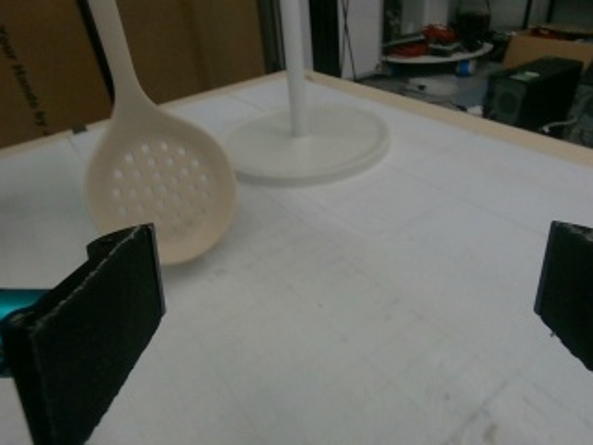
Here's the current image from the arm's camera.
Operator: How far from pixel (84, 47) is pixel (63, 234)? Report lengths in inches. Answer in a sentence.
Robot: A straight line from pixel (63, 234) to pixel (84, 47) would be 67 in long.
Operator: Work out which of pixel (534, 114) and pixel (63, 234) is closer to the camera. Answer in a sentence.
Robot: Looking at pixel (534, 114) and pixel (63, 234), the camera sits closer to pixel (63, 234).
Operator: Which is more close to camera, pixel (428, 336) or pixel (458, 177)? Answer in a sentence.
Robot: Between pixel (428, 336) and pixel (458, 177), the lens is nearest to pixel (428, 336).
Operator: How far from the camera would you say pixel (84, 47) is? Report lengths in inches. Answer in a sentence.
Robot: From the viewpoint of this photo, pixel (84, 47) is 68 in away.
Operator: How much deeper does pixel (88, 147) sit in the image than pixel (121, 110)? Report lengths in inches. Answer in a sentence.
Robot: Along the viewing axis, pixel (88, 147) lies beyond pixel (121, 110) by 11 in.
Operator: How far is pixel (428, 336) away from pixel (534, 114)? Report lengths in inches. Answer in a sentence.
Robot: In the real scene, pixel (428, 336) and pixel (534, 114) are separated by 65 in, point to point.
Operator: what is distance between pixel (121, 110) and pixel (458, 177)
Report lengths in inches. Answer in a sentence.
Robot: A string stretched from pixel (121, 110) to pixel (458, 177) would measure 12 in.
